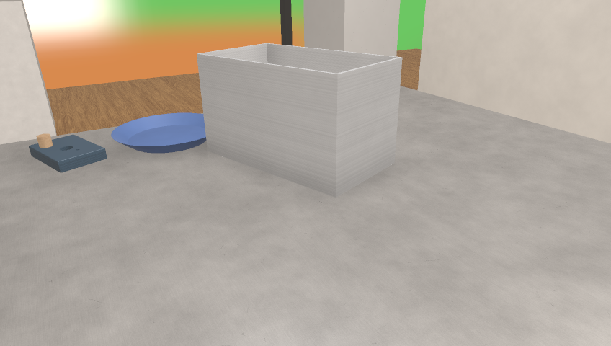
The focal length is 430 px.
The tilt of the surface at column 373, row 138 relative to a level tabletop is 90°.
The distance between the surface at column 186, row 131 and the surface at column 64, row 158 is 18.9 centimeters.
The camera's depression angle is 24°.
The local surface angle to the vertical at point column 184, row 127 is 89°.
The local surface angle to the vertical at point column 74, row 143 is 88°.
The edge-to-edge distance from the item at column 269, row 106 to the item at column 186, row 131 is 0.5 centimeters.
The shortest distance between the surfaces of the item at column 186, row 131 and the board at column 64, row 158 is 2.0 centimeters.
